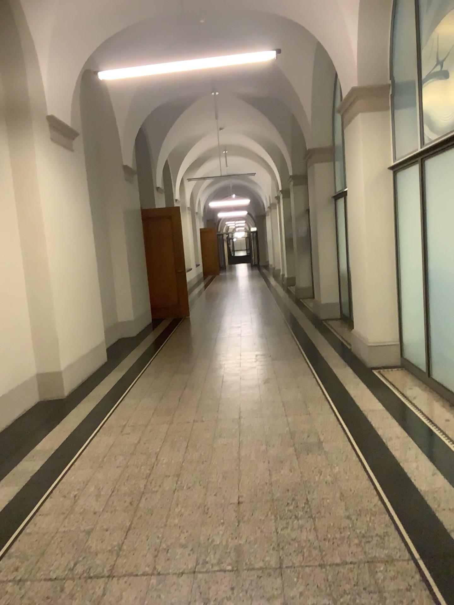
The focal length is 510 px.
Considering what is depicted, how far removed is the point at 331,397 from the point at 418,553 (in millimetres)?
2396

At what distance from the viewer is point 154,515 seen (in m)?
2.87

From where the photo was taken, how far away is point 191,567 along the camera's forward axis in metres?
2.39

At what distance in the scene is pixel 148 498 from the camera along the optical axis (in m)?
3.07

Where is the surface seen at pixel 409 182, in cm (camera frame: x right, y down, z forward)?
(174, -114, 486)

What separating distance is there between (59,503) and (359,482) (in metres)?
1.83

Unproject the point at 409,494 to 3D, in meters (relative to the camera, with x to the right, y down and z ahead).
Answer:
(1.04, 1.10, 2.88)

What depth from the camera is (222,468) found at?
343 cm

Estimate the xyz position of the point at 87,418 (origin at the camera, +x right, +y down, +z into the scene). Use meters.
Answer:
(-1.29, 1.08, 4.64)

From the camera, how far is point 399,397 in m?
4.59

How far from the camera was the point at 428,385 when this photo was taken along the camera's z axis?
4.87 meters

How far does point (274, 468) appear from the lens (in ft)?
11.0

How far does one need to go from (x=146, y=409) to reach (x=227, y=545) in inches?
93.0

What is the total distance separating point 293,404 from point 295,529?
80.5 inches

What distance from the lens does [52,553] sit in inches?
101

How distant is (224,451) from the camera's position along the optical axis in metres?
3.70
